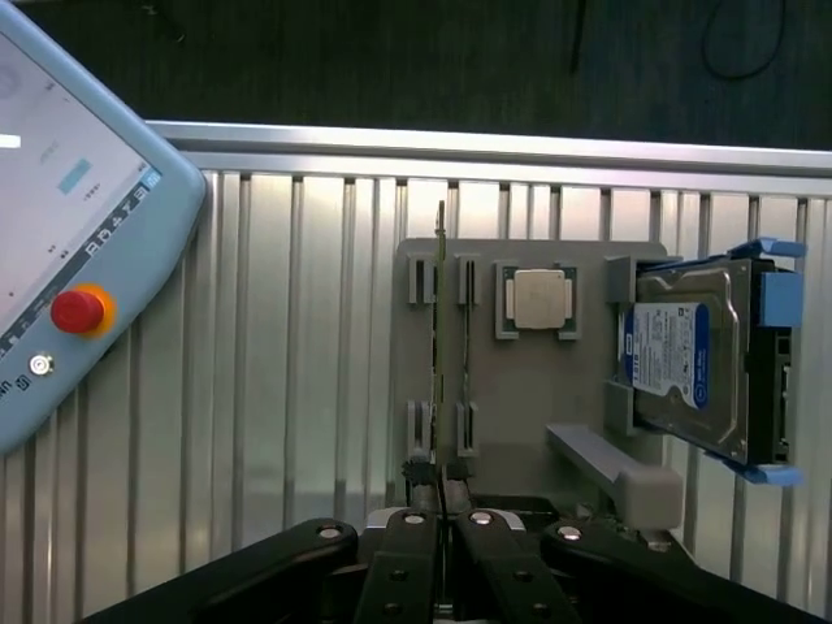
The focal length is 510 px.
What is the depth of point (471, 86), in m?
1.247
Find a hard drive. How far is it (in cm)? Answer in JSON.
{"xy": [706, 360], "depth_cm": 27.5}
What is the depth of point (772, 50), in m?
1.289
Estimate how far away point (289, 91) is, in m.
1.227
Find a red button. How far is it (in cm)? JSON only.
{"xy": [76, 311], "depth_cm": 33.4}
